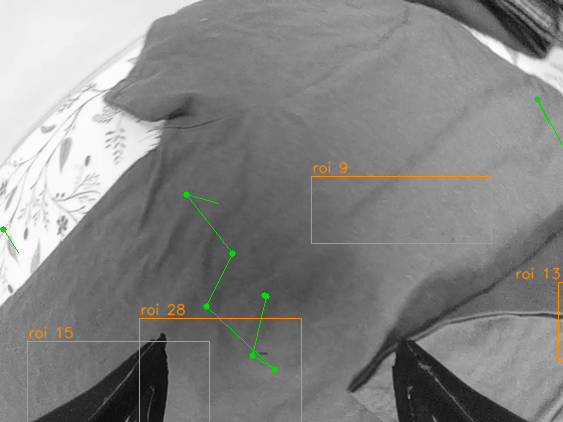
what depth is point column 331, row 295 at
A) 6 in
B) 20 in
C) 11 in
A
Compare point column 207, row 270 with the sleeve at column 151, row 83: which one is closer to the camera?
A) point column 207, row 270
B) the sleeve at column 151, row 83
A
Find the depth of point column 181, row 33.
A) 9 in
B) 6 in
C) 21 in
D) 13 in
A
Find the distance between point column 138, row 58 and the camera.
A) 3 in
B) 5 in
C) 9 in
C
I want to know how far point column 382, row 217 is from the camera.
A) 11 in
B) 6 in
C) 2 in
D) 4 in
B
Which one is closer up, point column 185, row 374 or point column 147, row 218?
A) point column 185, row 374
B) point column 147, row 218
A
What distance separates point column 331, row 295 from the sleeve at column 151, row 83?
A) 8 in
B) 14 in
A
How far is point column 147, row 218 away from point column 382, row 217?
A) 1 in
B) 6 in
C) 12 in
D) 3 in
B
